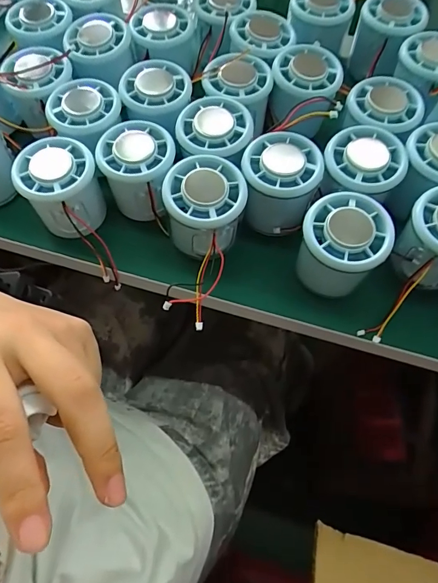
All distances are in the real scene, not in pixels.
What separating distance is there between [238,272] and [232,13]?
218 millimetres

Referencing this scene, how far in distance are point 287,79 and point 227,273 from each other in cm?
16.3

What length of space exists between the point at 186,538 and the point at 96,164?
30.0cm

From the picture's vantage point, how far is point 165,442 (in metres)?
0.375

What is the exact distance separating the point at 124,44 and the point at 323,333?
29.0 cm

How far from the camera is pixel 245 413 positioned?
445 mm

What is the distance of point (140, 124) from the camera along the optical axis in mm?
303

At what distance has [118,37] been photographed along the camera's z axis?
0.343m

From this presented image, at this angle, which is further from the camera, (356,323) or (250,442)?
(250,442)

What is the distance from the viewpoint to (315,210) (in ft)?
0.897

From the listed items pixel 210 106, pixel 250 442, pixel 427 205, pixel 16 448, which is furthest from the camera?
pixel 250 442

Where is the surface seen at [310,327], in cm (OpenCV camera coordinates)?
(6.7, 2.6, 30.3)

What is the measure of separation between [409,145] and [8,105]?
0.317m

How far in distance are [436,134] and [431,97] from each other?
53 millimetres

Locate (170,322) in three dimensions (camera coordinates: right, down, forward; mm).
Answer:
(-61, 39, 521)

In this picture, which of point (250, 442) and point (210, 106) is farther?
point (250, 442)

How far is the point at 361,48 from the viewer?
1.288ft

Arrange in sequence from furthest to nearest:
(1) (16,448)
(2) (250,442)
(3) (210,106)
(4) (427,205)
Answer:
(2) (250,442) > (3) (210,106) > (4) (427,205) > (1) (16,448)

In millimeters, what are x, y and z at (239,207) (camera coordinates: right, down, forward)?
(14, -56, 277)

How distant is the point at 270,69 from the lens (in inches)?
12.91

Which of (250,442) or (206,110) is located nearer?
(206,110)

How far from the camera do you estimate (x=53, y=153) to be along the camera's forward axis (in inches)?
17.58

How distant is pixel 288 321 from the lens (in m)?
0.307
